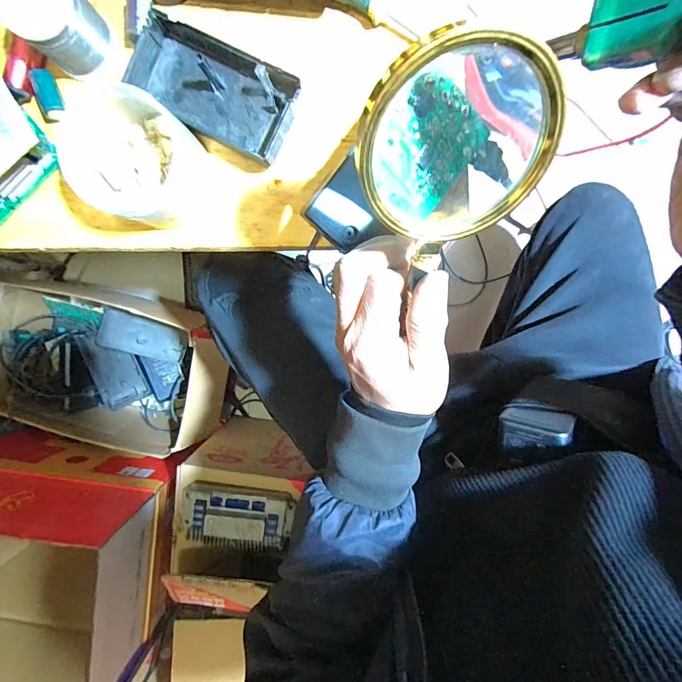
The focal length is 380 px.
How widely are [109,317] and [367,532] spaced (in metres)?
0.716

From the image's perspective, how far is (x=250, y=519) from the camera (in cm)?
59.5

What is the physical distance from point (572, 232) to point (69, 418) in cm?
94.6

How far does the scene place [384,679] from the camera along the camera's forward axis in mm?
224

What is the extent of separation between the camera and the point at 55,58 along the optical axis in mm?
295

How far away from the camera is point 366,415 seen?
0.280 meters

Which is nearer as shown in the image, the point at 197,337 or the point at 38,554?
the point at 197,337

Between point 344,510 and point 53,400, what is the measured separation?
74.0 centimetres

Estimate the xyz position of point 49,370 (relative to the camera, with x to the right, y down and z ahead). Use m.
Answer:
(-0.578, 0.058, 0.758)

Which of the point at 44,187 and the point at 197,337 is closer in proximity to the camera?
the point at 44,187

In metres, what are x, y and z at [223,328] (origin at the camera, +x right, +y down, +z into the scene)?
(-0.143, -0.015, 0.467)

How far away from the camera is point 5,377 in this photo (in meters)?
0.726

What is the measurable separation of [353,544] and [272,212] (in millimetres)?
266

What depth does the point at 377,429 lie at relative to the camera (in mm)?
278

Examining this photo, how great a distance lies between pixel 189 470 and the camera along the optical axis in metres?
0.601

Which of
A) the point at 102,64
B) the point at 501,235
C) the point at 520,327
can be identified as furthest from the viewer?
the point at 501,235

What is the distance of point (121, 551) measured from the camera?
547 mm

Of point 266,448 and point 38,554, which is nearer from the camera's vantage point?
point 266,448

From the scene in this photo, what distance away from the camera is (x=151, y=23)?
28.9cm

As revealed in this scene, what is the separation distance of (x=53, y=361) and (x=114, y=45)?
658 mm

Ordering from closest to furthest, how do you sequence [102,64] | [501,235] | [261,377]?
[102,64], [261,377], [501,235]

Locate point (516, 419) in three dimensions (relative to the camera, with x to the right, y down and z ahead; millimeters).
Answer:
(148, 66, 323)
